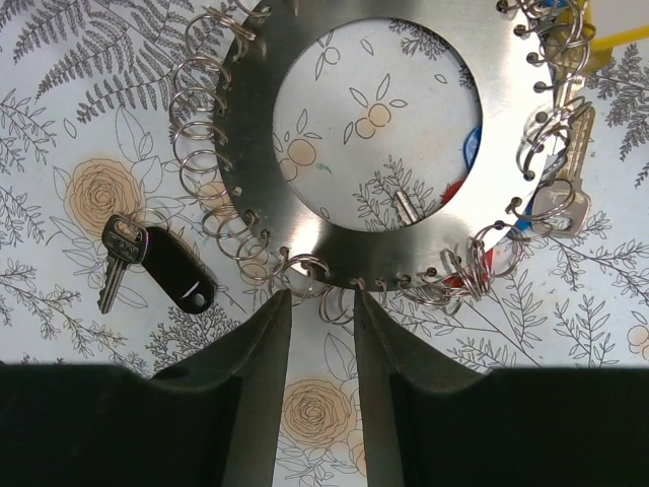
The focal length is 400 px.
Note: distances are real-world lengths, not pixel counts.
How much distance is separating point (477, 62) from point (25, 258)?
0.23m

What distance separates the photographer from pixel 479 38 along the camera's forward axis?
0.15 meters

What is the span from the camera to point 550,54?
0.499 ft

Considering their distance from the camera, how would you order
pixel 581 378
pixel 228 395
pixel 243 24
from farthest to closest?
pixel 243 24
pixel 228 395
pixel 581 378

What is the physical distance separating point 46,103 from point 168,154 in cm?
6.3

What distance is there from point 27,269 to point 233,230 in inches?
4.45

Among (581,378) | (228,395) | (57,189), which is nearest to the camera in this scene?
(581,378)

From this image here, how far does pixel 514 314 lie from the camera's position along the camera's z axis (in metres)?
0.18

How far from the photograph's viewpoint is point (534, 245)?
17.2 centimetres

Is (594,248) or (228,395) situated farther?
(594,248)

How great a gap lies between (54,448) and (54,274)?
0.682 feet

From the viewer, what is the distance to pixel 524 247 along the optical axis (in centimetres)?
17.3

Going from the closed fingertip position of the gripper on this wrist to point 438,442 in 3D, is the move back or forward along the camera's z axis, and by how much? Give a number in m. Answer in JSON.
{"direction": "back", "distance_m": 0.099}

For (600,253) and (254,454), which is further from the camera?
(600,253)

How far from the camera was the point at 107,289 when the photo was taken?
0.648ft

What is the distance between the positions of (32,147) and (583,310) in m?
0.27

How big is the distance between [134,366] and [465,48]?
0.22m

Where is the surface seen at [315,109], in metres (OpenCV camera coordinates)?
(-0.004, -0.059, 0.171)

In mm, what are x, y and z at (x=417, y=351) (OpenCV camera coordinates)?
(20, 23, 88)

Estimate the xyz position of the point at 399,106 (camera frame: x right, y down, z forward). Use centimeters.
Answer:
(3.1, -5.9, 16.7)

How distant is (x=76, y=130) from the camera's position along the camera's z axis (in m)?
0.18

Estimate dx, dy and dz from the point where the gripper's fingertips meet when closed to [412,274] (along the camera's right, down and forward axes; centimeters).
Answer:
(4.0, -0.7, 2.8)

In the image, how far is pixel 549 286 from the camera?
0.577ft

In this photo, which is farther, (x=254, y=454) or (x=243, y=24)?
(x=243, y=24)

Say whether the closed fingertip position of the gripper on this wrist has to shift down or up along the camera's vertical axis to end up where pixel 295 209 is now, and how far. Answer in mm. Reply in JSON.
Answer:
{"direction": "up", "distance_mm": 36}

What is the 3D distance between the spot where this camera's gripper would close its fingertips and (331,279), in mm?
33

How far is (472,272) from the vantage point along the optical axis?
6.80 inches
